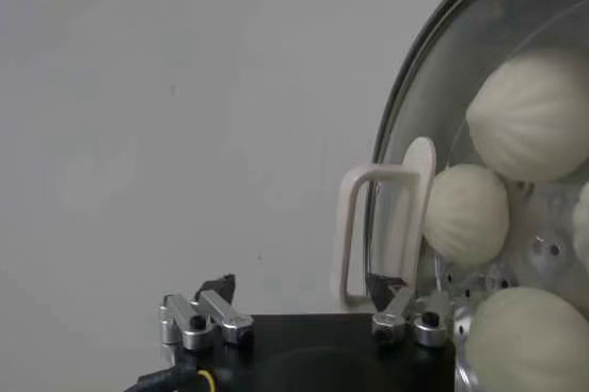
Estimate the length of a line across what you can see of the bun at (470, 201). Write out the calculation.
True size ≈ 7.8 cm
Edge pixels: (457, 263), (479, 166)
Size in pixels = √((479 - 457)² + (263 - 166)²) = 99 px
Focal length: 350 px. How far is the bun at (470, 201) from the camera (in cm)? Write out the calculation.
Distance from the camera = focal length × true size / size in pixels = 350 × 7.8 / 99 = 27.6 cm
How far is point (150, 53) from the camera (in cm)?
46.0
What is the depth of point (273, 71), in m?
0.476
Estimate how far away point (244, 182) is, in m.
0.494
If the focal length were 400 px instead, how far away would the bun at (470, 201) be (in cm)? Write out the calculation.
Distance from the camera = focal length × true size / size in pixels = 400 × 7.8 / 99 = 31.5 cm
